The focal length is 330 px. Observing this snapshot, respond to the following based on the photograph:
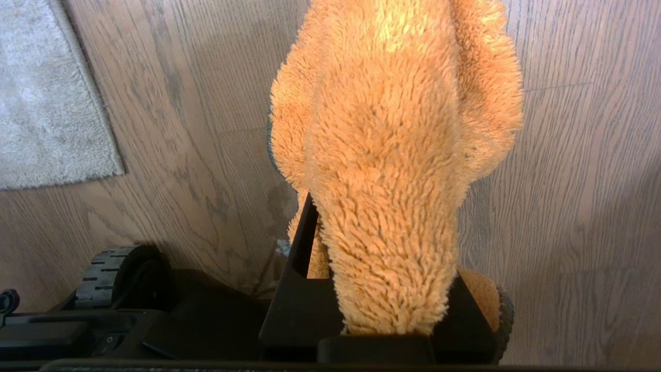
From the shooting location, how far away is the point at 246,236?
21.06 inches

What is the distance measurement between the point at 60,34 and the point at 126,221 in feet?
0.89

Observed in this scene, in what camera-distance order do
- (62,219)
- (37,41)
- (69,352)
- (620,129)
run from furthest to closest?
(62,219), (620,129), (37,41), (69,352)

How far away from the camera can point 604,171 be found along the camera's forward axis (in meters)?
0.49

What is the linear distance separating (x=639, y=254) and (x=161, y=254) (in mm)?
801

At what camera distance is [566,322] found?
603mm

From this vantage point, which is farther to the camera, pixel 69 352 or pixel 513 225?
pixel 513 225

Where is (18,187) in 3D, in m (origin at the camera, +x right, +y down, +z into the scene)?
(-0.460, 0.008, 0.488)

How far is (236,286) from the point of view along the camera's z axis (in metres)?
0.57

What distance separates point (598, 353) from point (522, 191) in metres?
0.41

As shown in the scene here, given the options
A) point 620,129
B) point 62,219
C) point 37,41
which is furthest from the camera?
point 62,219

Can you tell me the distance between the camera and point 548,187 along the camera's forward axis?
501 millimetres

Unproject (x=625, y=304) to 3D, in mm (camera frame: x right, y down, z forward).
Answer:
(530, 219, 588)

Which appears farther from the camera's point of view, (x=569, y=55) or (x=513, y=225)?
(x=513, y=225)

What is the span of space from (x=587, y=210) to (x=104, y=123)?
732 mm

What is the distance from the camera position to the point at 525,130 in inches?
18.32

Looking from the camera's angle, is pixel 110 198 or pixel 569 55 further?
pixel 110 198

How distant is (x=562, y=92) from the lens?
0.45 metres

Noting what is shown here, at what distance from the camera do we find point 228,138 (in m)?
0.47

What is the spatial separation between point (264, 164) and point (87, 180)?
0.851 feet

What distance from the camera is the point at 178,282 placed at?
1.865ft

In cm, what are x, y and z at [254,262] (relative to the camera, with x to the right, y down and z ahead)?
(-12.7, 13.3, 55.5)

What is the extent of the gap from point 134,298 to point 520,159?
58.9 cm
